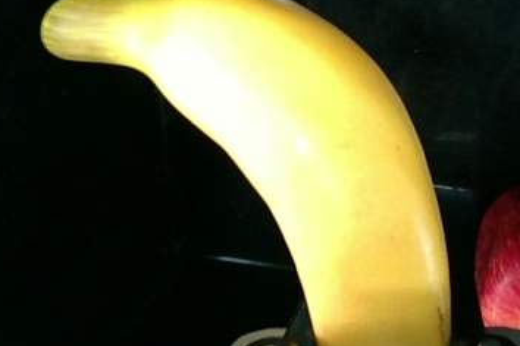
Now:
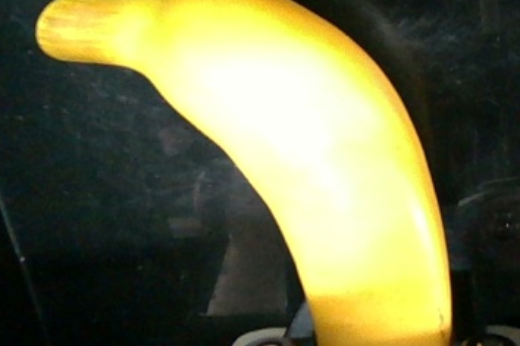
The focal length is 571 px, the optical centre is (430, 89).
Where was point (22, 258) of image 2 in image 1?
hidden
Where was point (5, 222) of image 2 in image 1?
hidden
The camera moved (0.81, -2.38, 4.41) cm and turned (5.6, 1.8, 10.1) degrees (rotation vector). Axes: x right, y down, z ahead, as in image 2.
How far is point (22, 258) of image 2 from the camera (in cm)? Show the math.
In image 1: hidden, so can't triangulate
Depth by eye ≈ 17.4 cm
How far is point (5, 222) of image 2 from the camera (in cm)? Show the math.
In image 1: hidden, so can't triangulate
Depth by eye ≈ 16.9 cm
